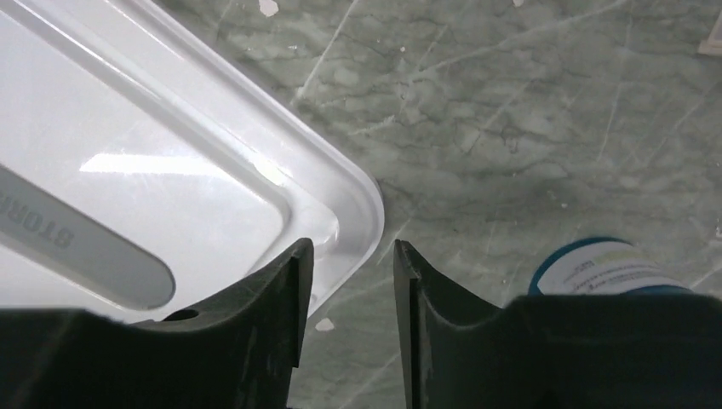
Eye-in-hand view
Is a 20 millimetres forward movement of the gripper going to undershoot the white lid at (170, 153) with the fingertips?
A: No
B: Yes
B
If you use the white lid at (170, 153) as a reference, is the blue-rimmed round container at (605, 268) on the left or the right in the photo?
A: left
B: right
B
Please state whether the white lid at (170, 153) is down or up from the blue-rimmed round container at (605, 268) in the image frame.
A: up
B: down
A
